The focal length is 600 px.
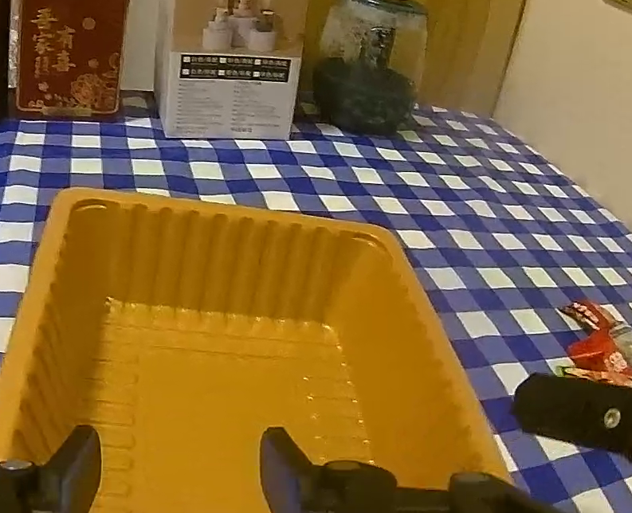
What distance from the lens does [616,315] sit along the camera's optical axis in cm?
50.2

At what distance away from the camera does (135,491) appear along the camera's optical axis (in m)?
0.255

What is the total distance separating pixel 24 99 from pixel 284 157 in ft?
0.890

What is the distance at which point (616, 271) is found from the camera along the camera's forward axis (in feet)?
1.897

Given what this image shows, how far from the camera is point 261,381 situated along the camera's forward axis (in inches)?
13.35

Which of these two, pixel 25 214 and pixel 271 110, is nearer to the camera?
pixel 25 214

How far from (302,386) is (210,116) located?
338 mm

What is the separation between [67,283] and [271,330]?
13.9cm

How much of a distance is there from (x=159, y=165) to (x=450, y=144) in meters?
0.391

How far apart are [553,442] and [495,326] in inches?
4.40

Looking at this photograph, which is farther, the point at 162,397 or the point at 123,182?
the point at 123,182

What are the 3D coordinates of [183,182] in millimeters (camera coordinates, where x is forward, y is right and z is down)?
(511, -115, -66)

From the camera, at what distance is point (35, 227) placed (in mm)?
400

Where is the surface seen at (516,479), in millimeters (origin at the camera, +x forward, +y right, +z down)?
(317, 122, 125)

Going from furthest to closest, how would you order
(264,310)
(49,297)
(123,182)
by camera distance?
1. (123,182)
2. (264,310)
3. (49,297)

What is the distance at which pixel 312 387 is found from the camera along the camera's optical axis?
1.137 feet

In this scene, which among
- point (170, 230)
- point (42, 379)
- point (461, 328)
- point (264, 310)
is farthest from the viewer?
point (461, 328)

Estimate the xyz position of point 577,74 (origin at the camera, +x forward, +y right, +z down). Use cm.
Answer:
(74.0, 37.1, -24.8)

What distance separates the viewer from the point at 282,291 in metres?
0.384

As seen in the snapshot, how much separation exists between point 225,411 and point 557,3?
0.749 meters

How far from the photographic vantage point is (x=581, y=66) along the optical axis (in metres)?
0.731

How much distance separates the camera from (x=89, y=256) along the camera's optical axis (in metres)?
0.334

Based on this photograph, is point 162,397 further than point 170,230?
No
